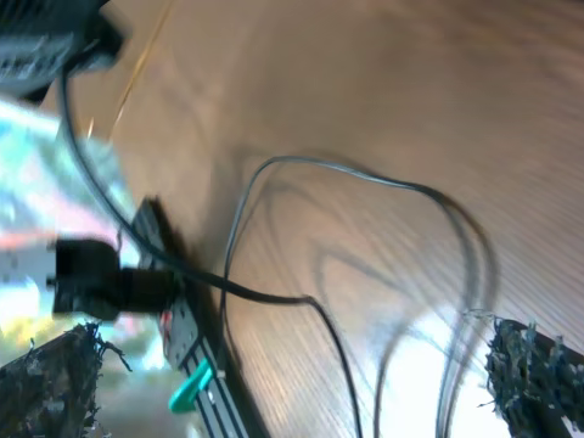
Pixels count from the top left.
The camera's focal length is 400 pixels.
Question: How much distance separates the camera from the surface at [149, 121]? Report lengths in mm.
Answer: 769 millimetres.

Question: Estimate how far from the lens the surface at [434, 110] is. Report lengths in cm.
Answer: 33 centimetres.

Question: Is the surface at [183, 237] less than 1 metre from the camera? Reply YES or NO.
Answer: YES.

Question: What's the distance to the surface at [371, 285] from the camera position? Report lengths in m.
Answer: 0.34 metres.

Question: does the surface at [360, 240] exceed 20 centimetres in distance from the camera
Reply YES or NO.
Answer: YES.

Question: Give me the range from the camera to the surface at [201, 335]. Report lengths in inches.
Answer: 18 inches.

